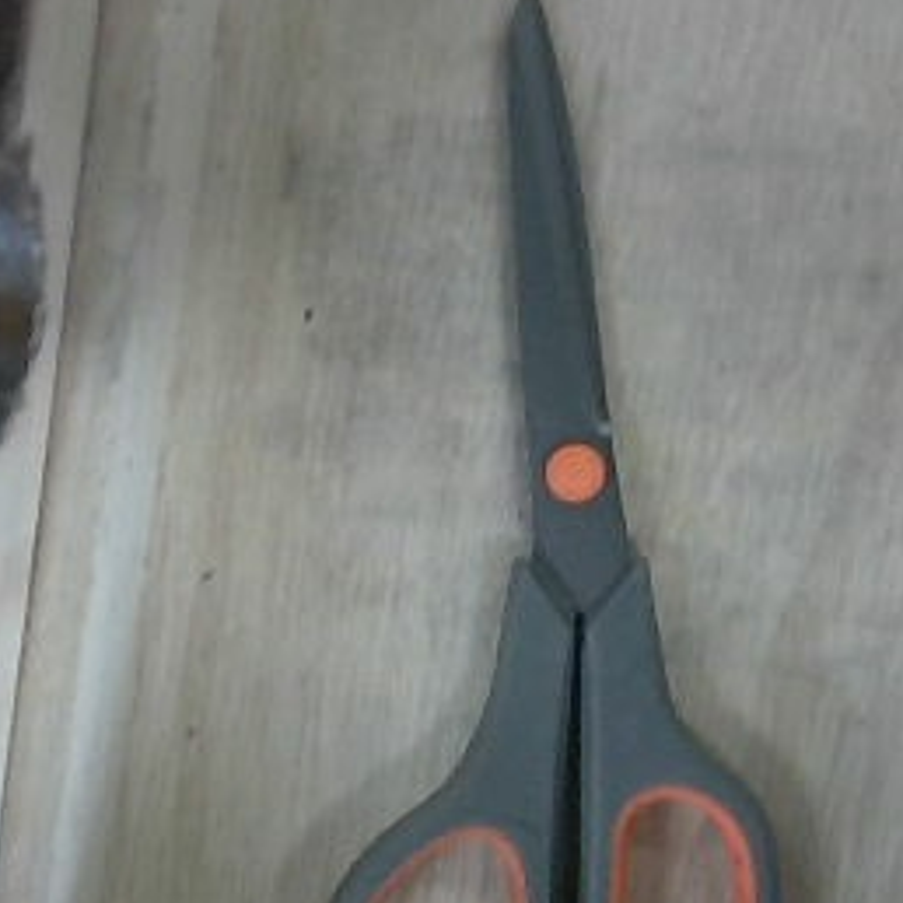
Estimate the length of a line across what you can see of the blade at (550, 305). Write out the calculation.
Actual span ≈ 9.4 cm
Opposite edges: (511, 22), (592, 604)
Span in pixels = √((592 - 511)² + (604 - 22)²) = 588 px
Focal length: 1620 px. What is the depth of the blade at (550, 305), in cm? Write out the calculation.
Distance = focal length × actual span / span in pixels = 1620 × 9.4 / 588 = 25.9 cm
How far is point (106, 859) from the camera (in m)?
0.282
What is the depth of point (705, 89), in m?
0.261
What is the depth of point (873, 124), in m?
0.259
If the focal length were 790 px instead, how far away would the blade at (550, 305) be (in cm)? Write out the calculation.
Distance = focal length × actual span / span in pixels = 790 × 9.4 / 588 = 12.6 cm
